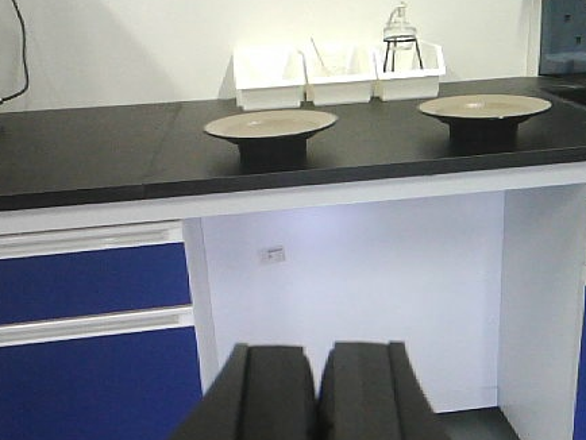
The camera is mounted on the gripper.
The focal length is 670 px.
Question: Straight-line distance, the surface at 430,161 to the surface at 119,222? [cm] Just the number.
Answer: 47.8

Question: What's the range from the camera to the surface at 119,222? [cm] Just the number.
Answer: 101.7

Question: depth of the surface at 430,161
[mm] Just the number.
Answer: 1010

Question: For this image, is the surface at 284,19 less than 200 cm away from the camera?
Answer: Yes.

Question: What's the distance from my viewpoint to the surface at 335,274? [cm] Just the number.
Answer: 147.3

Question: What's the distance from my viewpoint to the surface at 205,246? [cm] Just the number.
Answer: 142.4

